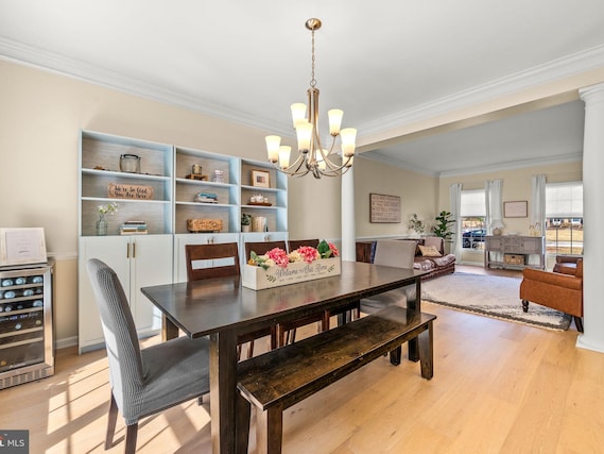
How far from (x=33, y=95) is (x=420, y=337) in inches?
151

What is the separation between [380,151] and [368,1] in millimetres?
4406

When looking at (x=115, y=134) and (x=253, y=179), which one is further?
(x=253, y=179)

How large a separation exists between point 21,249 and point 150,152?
1.45 m

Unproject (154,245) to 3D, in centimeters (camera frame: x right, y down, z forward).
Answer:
(-149, 18, 279)

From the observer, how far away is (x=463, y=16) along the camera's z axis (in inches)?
81.1

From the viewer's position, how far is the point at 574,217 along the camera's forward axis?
6.56 metres

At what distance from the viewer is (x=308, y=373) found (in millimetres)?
1357

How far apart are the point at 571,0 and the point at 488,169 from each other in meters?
6.44

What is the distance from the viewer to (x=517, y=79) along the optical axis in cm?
285

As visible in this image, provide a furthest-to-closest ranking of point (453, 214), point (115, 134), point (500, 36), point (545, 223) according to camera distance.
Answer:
point (453, 214) → point (545, 223) → point (115, 134) → point (500, 36)

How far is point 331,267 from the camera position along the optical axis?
2.11 metres

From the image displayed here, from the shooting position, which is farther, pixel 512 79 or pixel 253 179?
pixel 253 179

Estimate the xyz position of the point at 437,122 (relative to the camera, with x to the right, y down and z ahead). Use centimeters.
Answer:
(165, -127, 348)

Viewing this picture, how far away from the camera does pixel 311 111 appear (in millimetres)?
2237

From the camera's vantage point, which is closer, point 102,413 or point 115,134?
point 102,413

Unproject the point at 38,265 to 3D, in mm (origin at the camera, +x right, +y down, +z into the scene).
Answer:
(-2050, 297, 2130)

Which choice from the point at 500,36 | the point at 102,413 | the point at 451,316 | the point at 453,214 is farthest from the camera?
the point at 453,214

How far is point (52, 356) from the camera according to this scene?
208 cm

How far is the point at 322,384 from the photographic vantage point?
1.36m

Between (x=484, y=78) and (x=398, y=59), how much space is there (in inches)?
40.3

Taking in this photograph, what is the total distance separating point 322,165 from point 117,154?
2180mm

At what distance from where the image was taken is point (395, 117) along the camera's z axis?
3.82m
